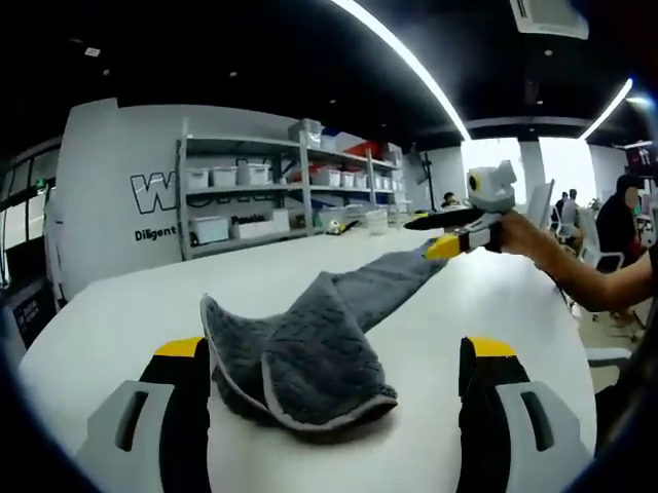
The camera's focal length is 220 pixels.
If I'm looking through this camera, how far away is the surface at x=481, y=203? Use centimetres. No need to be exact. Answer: 27 centimetres
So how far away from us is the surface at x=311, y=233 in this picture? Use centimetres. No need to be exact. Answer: 273 centimetres
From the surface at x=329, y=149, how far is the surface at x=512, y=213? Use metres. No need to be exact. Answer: 3.15 metres
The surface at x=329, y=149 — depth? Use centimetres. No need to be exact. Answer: 305 centimetres
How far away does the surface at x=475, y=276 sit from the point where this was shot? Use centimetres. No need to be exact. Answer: 37 centimetres
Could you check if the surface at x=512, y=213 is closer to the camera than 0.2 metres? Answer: no
